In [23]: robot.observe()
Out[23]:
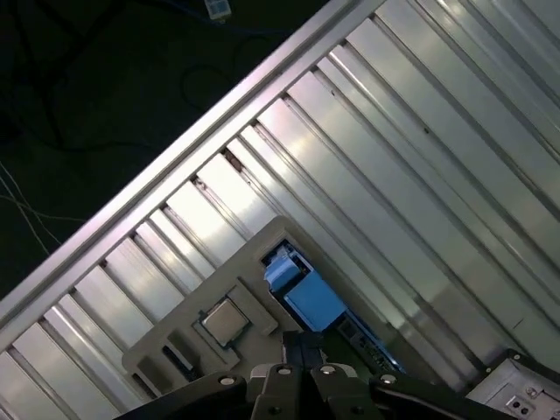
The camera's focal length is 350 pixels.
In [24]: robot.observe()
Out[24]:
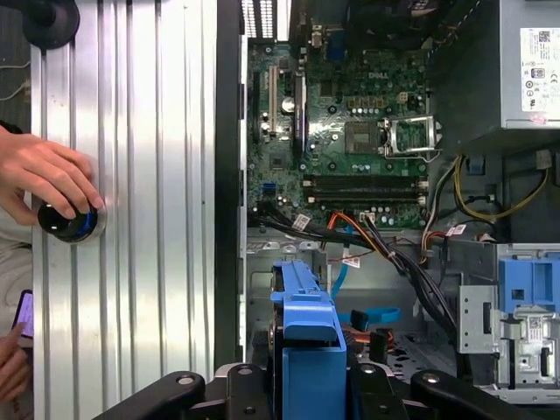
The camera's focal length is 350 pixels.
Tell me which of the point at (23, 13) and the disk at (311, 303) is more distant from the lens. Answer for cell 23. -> The point at (23, 13) is further away.
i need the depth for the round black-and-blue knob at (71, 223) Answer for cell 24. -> 0.425m or so.
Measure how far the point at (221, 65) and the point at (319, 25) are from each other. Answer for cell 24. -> Estimated: 0.186m.
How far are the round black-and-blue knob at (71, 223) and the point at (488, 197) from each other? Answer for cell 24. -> Approximately 0.536m.
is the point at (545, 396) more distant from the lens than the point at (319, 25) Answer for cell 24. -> no
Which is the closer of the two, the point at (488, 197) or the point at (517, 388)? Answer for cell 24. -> The point at (517, 388) is closest.
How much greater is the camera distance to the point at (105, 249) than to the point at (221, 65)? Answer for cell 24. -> Estimated 0.172m.
